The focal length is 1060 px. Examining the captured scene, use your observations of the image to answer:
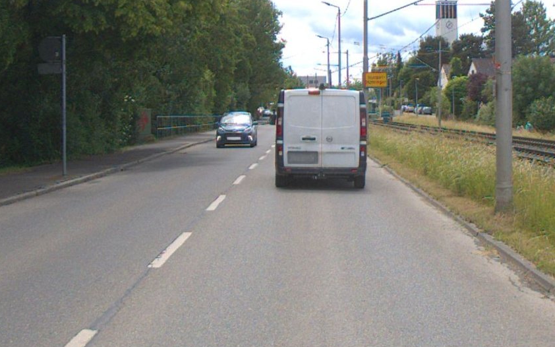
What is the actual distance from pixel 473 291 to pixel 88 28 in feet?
71.0

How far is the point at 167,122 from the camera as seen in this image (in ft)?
199

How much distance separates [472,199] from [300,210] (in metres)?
3.00

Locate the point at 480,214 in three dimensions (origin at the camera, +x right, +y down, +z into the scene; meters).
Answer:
(2.87, 0.55, 14.90)

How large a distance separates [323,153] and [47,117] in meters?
16.7

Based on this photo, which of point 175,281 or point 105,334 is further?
point 175,281

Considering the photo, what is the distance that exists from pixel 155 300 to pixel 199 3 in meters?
27.6

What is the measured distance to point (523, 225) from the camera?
1325cm

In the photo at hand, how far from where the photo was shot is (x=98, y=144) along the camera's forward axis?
126ft

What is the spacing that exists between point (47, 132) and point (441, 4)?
61.0 feet

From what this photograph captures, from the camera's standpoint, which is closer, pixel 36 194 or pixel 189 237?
pixel 189 237

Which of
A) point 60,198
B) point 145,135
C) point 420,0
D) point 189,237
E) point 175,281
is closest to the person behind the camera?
point 175,281

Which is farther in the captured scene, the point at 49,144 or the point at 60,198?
the point at 49,144

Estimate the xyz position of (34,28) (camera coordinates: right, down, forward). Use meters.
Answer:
(-7.05, -4.03, 31.22)

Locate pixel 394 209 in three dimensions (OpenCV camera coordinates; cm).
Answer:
(192, 56, 1741)

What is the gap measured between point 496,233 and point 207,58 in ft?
160

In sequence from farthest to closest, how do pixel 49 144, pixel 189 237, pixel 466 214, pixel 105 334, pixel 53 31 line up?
pixel 49 144
pixel 53 31
pixel 466 214
pixel 189 237
pixel 105 334

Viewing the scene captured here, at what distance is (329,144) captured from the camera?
2045cm

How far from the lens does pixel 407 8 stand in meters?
46.2

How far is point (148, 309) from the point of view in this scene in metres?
8.47

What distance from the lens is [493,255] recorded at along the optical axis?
39.2 ft

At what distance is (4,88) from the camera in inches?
1514

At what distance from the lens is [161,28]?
3136 cm
